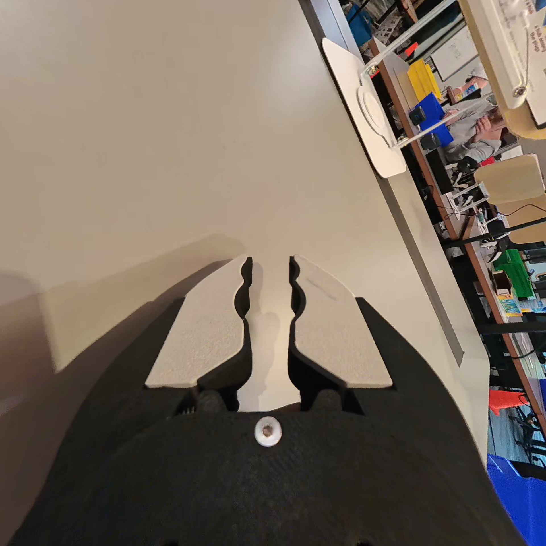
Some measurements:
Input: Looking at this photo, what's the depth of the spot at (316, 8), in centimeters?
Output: 36.2 centimeters.
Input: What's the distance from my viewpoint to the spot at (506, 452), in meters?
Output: 3.231 meters.
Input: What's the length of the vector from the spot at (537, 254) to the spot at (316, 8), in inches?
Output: 142.6 inches.
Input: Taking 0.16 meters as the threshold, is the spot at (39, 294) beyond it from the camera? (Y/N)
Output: N.
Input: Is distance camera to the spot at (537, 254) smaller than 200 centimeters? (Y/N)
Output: N.
